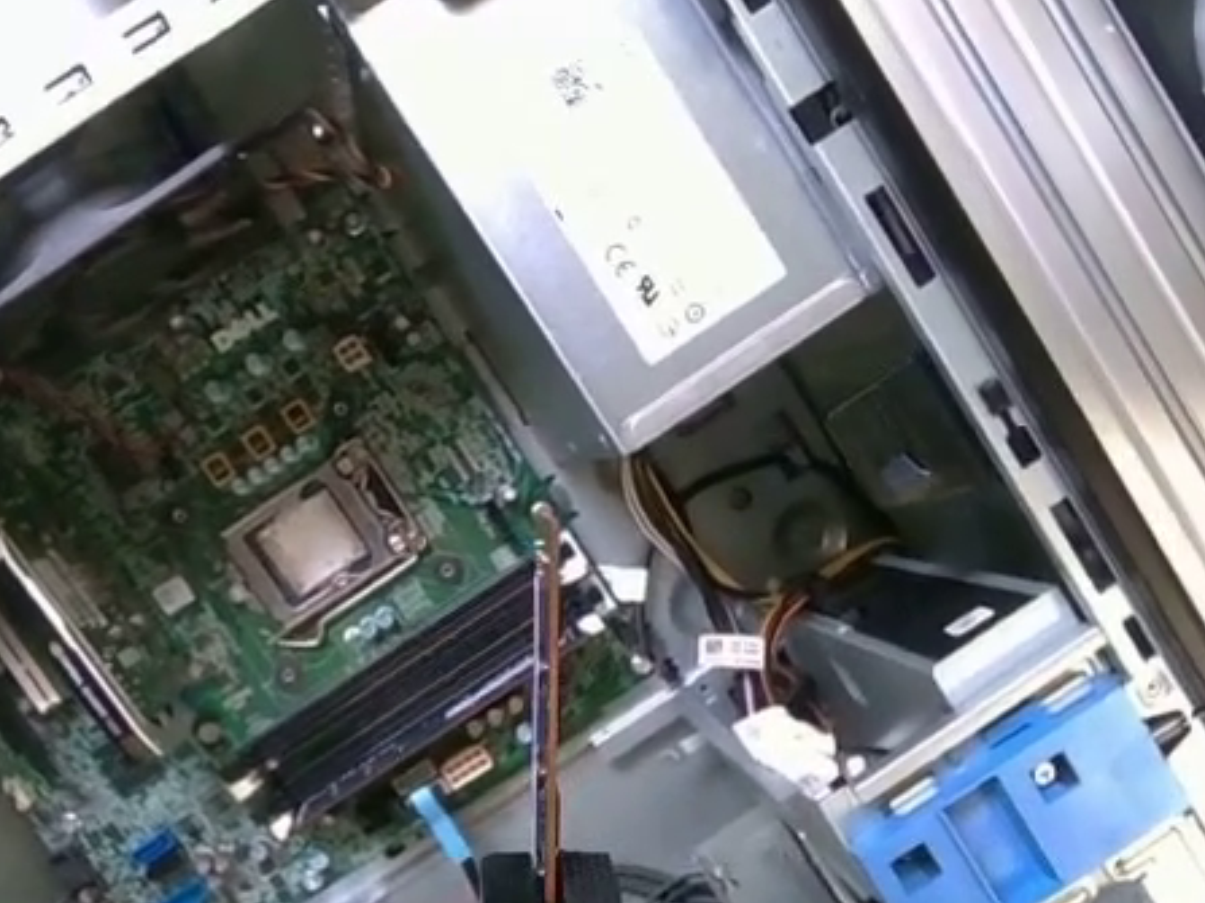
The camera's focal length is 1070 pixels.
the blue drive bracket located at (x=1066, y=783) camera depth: 277mm.
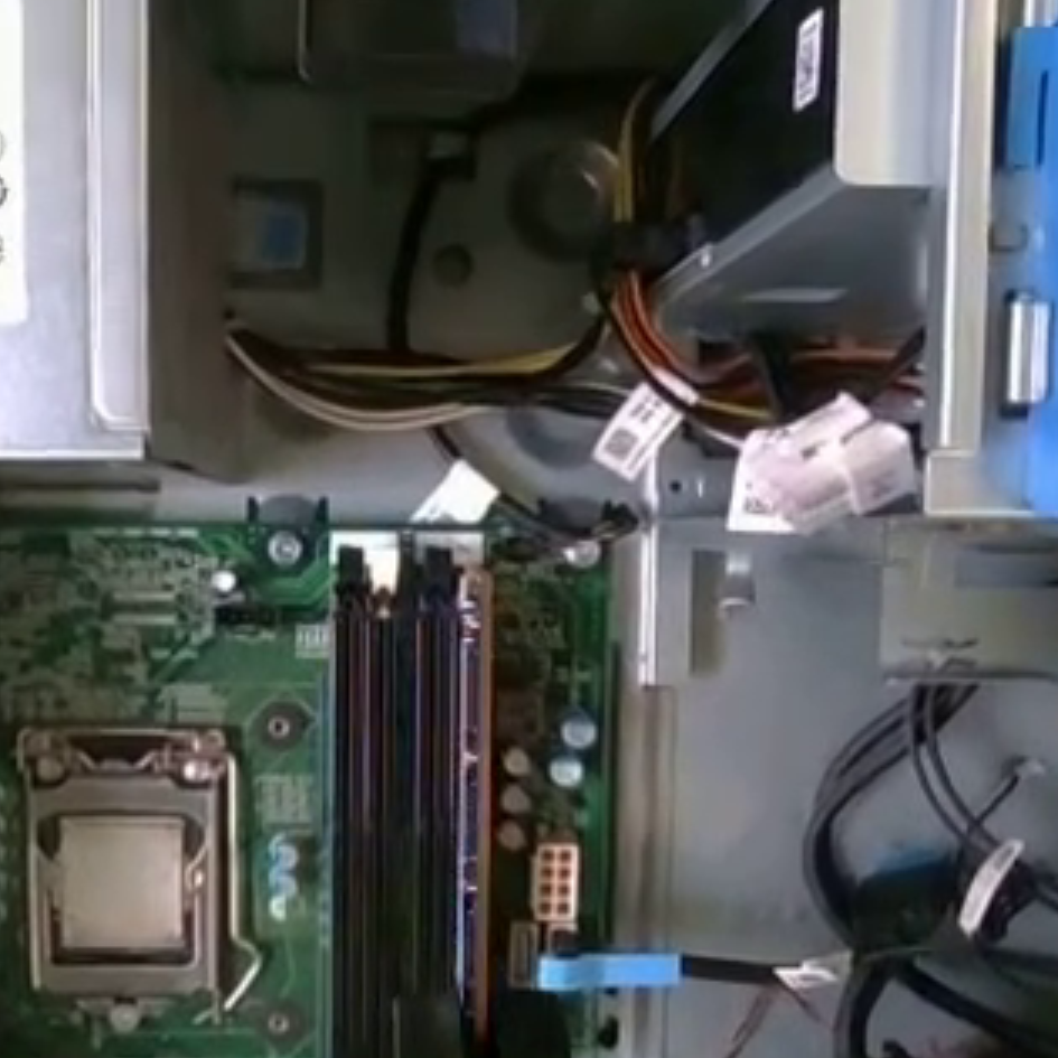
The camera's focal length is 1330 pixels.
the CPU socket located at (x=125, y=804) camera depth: 322mm.
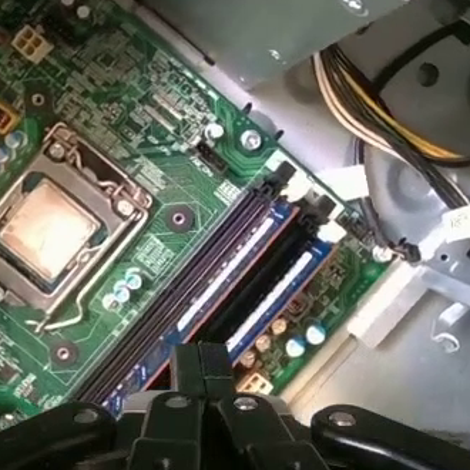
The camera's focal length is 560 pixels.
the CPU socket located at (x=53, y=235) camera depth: 227mm.
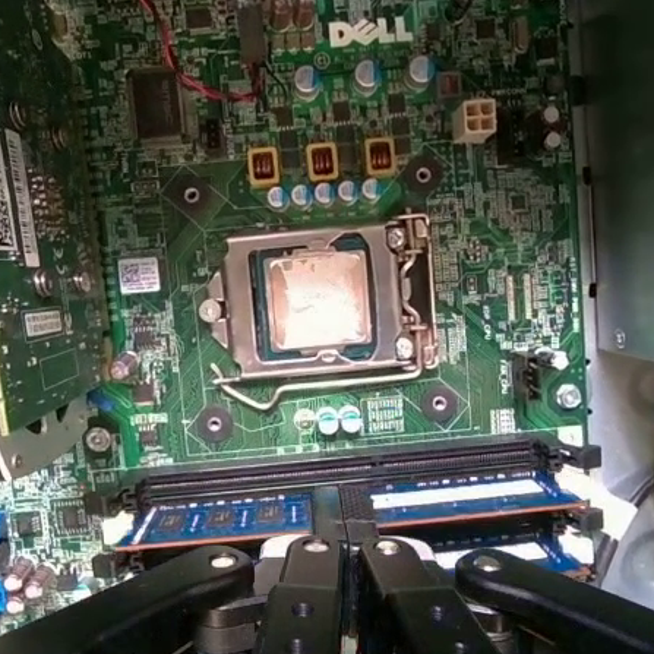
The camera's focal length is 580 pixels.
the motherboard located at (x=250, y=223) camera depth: 185mm.
